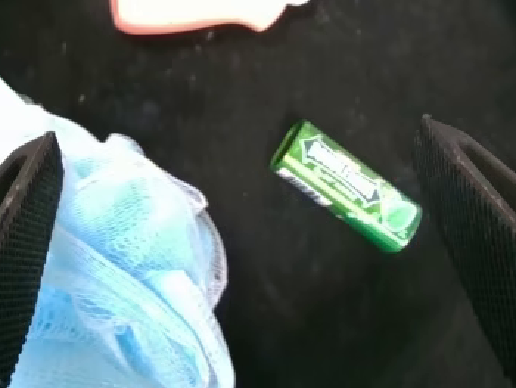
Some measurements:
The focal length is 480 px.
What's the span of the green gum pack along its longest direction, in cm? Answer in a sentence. I make the green gum pack about 8.4 cm.
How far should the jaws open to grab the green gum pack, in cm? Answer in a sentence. It measures about 2.9 cm.
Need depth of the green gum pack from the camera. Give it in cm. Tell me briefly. Estimated at 24.0 cm.
